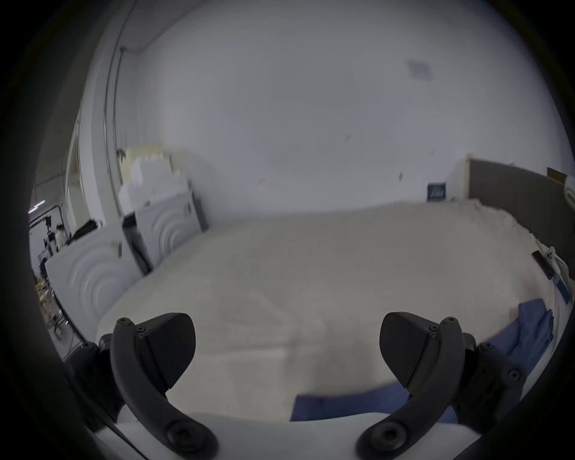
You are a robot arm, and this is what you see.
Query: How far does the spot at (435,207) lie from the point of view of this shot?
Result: 79.5 centimetres
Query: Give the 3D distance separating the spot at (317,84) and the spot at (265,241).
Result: 105.9 centimetres
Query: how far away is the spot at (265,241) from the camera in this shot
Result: 85.0 centimetres
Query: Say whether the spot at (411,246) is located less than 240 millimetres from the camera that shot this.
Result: no
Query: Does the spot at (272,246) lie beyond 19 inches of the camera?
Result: yes
